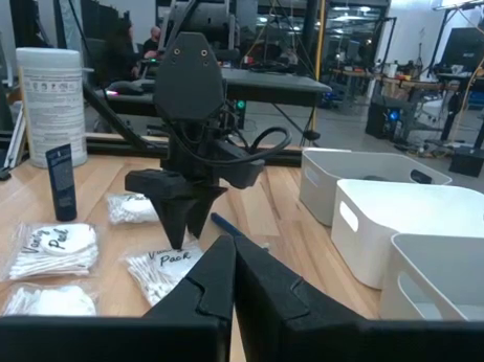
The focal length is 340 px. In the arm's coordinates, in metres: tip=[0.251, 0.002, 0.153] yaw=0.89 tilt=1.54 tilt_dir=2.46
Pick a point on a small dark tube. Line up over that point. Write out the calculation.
Small dark tube: at (58, 156)
Spot straight below the gripper: below the picture
Gap right in the picture ≈ -0.196 m
Gap up in the picture ≈ 0.323 m
Picture right, in the arm's axes = (cos(yaw), sin(yaw)) = (cos(0.89), sin(0.89)) = (0.629, 0.777)
Picture up, in the arm's axes = (-sin(yaw), cos(yaw)) = (-0.777, 0.629)
Move = gap right × picture right + gap up × picture up = -0.196 × (0.629, 0.777) + 0.323 × (-0.777, 0.629) = (-0.374, 0.051) m
Target = tip + move = (0.251, 0.002) + (-0.374, 0.051) = (-0.123, 0.053) m
Length of the move = √((-0.374)² + 0.051²) = 0.377 m
Already lined up (within 0.02 m)? 0.377 ≥ 0.02, so no
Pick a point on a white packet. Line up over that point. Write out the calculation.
White packet: at (56, 247)
Spot straight below the gripper: below the picture
Gap right in the picture ≈ -0.162 m
Gap up in the picture ≈ 0.216 m
Picture right, in the arm's axes = (cos(yaw), sin(yaw)) = (cos(0.89), sin(0.89)) = (0.629, 0.777)
Picture up, in the arm's axes = (-sin(yaw), cos(yaw)) = (-0.777, 0.629)
Move = gap right × picture right + gap up × picture up = -0.162 × (0.629, 0.777) + 0.216 × (-0.777, 0.629) = (-0.270, 0.010) m
Target = tip + move = (0.251, 0.002) + (-0.270, 0.010) = (-0.019, 0.012) m
Length of the move = √((-0.270)² + 0.010²) = 0.270 m
Already lined up (within 0.02 m)? 0.270 ≥ 0.02, so no
